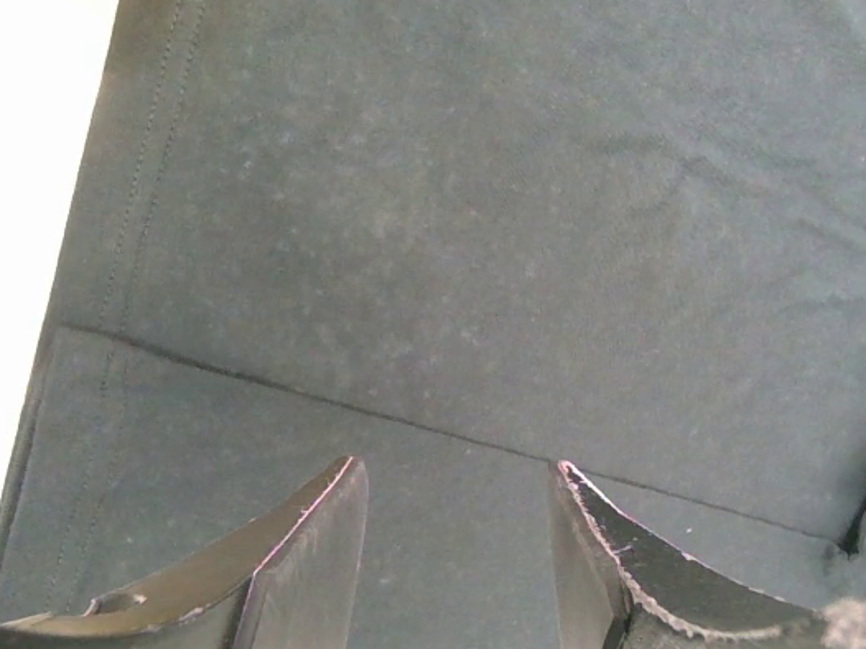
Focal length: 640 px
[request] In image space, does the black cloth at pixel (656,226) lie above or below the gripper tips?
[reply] above
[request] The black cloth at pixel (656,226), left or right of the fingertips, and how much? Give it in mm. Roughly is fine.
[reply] right: 78 mm
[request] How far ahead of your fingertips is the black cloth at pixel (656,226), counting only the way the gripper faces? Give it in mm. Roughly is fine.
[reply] approximately 138 mm
